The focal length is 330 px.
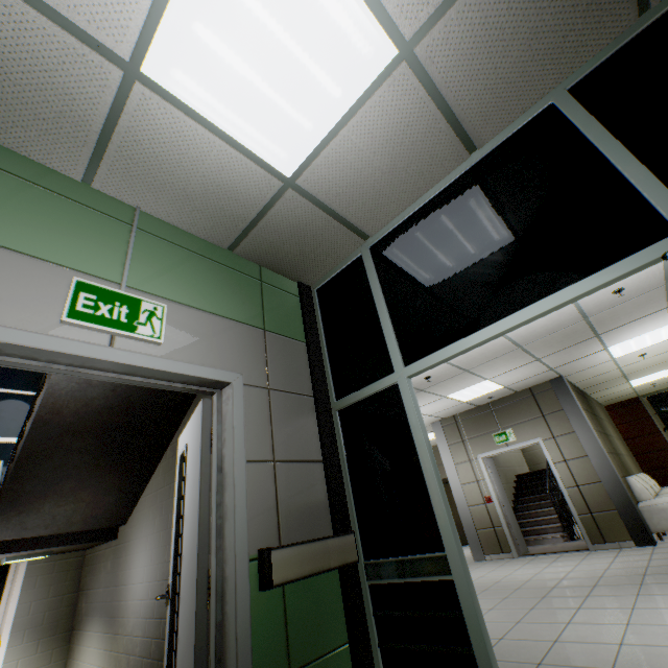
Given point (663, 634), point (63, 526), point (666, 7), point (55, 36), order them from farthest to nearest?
point (63, 526) > point (663, 634) > point (666, 7) > point (55, 36)

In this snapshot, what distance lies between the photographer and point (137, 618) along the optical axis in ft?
12.9

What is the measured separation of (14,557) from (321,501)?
5290 mm

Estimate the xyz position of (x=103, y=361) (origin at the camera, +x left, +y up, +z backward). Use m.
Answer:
(1.17, -0.14, -1.70)

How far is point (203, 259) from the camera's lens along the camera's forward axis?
2527 millimetres

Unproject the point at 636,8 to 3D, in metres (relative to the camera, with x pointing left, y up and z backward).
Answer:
(-1.63, 1.75, -1.80)

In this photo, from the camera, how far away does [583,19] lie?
180 centimetres

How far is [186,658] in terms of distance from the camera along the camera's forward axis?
1737 millimetres

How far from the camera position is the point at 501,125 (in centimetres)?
224

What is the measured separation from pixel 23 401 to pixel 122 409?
4.20 metres

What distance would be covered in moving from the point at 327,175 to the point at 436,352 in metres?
1.43

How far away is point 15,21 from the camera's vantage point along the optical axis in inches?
57.4

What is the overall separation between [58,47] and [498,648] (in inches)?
207

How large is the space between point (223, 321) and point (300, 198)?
1.06m

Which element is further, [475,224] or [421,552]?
[475,224]

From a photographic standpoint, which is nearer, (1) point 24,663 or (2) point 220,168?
(2) point 220,168

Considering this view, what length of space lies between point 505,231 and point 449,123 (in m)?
0.80

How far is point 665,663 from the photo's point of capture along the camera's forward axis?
233 cm

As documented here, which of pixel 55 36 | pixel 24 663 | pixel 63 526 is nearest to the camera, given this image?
pixel 55 36

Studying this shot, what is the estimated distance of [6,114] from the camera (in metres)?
1.73

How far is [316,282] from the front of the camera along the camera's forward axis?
10.8 ft

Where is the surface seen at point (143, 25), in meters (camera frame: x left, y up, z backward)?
(0.88, 1.43, -1.54)

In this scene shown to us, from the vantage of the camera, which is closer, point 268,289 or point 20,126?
point 20,126
